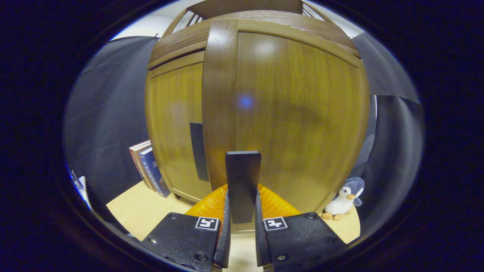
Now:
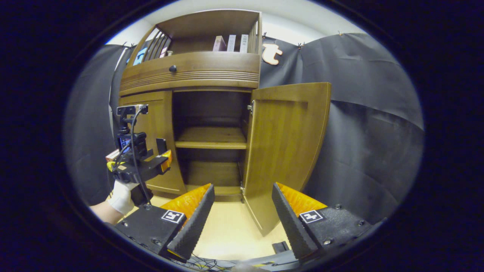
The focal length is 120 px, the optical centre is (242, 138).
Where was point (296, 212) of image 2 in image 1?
on the gripper
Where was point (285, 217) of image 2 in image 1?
on the gripper
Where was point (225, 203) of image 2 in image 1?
hidden
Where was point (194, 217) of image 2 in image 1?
on the gripper
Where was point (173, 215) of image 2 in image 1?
on the gripper
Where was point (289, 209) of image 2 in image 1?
on the gripper
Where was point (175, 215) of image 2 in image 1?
on the gripper
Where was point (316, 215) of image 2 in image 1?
on the gripper
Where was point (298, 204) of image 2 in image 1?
on the gripper
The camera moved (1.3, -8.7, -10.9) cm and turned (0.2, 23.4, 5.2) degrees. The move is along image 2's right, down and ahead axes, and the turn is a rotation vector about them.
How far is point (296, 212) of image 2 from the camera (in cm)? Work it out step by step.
Match in image 1: it moves with the camera, so can't triangulate
Depth ≈ 7.8 cm
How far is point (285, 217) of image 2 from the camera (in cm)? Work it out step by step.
Match in image 1: it moves with the camera, so can't triangulate
Depth ≈ 8.4 cm
